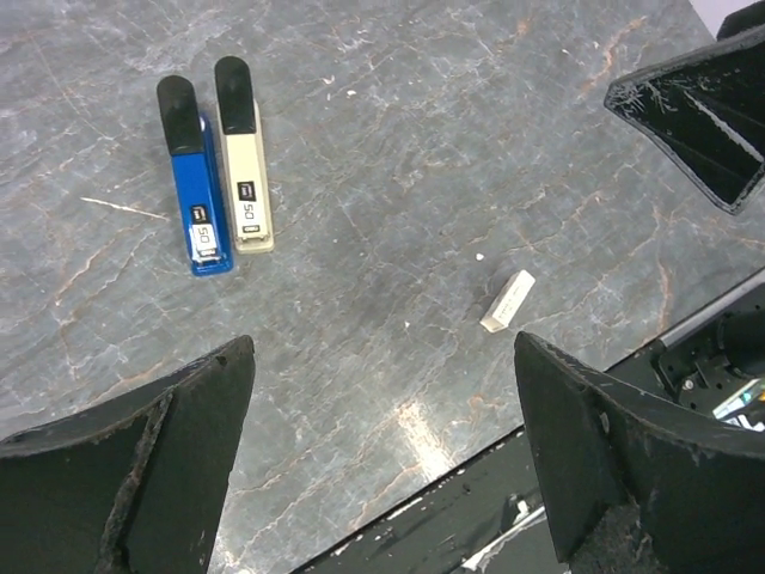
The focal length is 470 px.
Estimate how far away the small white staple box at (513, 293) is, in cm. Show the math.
True span: about 6.3 cm
Edges: (489, 331), (528, 272)
Span in the image = sqrt((528 - 489)^2 + (331 - 272)^2) = 71 px
Depth = focal length * true span / span in the image = 470 * 6.3 / 71 = 41.7 cm
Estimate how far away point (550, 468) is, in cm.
11.9
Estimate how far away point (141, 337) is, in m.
0.36
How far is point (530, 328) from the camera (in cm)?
43.8
